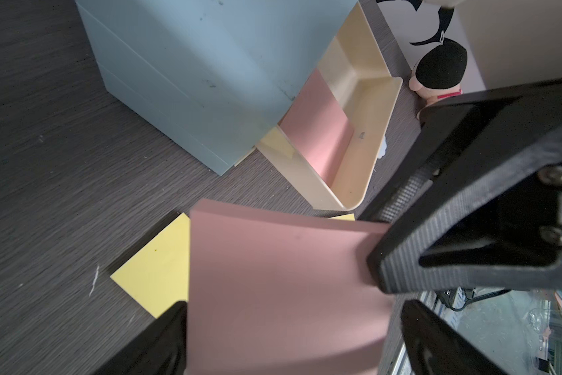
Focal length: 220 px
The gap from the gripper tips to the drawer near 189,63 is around 13.4 centimetres.
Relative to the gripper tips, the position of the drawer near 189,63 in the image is higher.
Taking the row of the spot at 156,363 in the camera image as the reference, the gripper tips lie above it.
